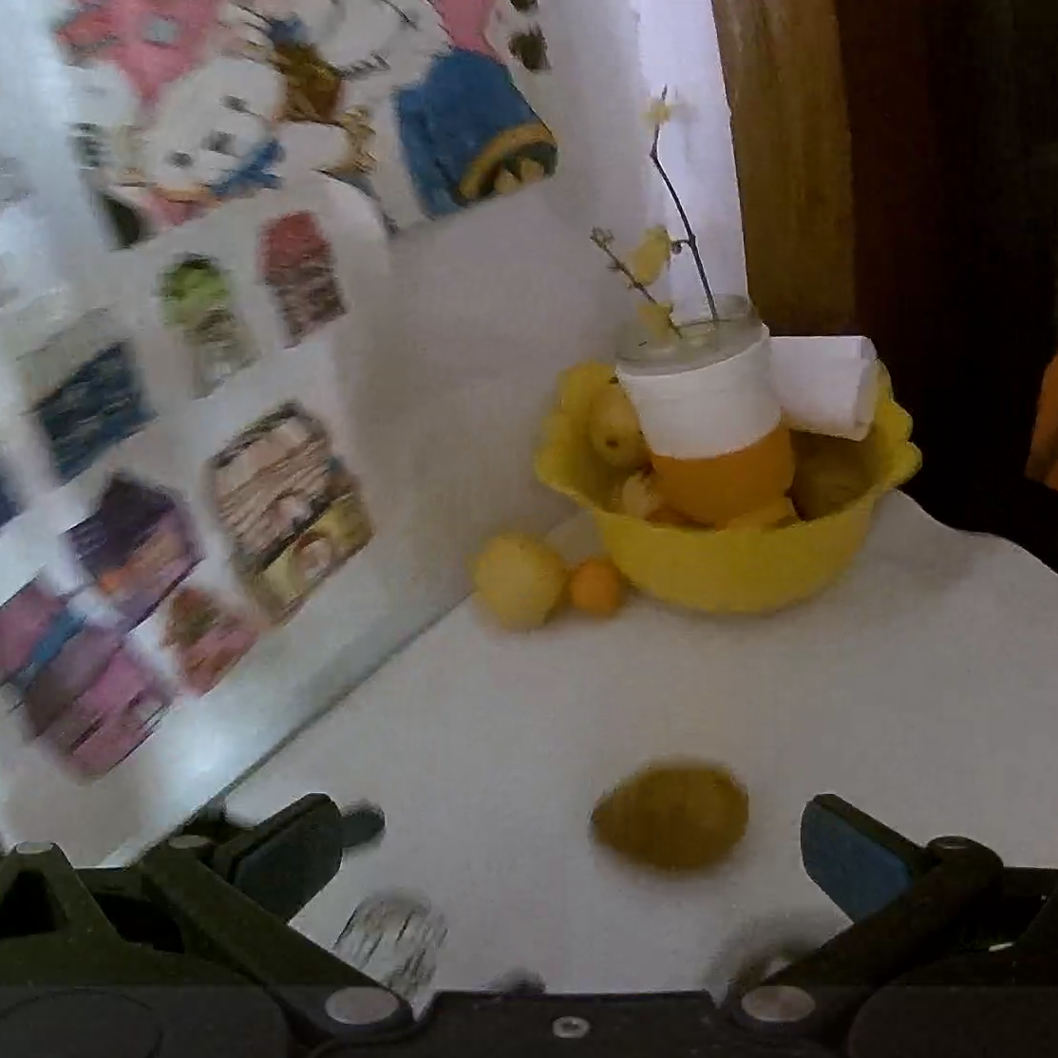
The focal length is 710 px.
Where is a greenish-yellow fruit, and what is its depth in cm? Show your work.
Location: (518, 573)
Endpoints: (485, 546), (552, 613)
Size in pixels = √((552 - 485)² + (613 - 546)²) = 95 px
Actual size ≈ 5.6 cm
Distance from the camera = focal length × actual size / size in pixels = 710 × 5.6 / 95 = 41.9 cm
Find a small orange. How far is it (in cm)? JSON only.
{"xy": [597, 590], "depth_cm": 42.5}
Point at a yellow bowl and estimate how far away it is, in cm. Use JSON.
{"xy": [734, 569], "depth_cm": 36.1}
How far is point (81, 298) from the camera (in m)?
0.23
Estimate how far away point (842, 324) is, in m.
0.40
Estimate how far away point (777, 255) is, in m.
0.39
